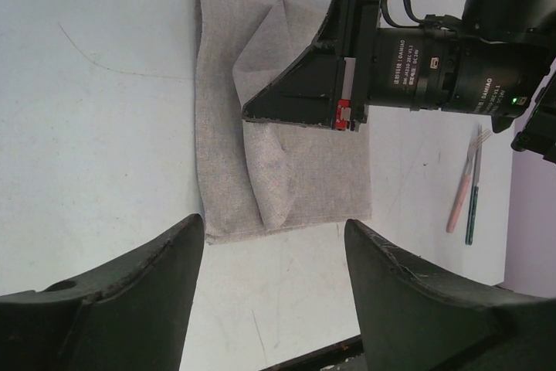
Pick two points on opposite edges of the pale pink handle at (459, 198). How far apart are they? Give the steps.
Physical size ~ 11.7 cm
Endpoints: (448, 233), (468, 175)
Size in pixels = sqrt((468 - 448)**2 + (233 - 175)**2) = 61 px
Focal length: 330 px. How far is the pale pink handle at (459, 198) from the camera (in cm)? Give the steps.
Distance from the camera = focal length * physical size / size in pixels = 330 * 11.7 / 61 = 63.3 cm
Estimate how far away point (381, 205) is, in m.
0.483
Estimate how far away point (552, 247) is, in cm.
73.3
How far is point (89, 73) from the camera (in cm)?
26.0
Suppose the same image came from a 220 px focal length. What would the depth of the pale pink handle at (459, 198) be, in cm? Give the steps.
Distance from the camera = focal length * physical size / size in pixels = 220 * 11.7 / 61 = 42.2 cm
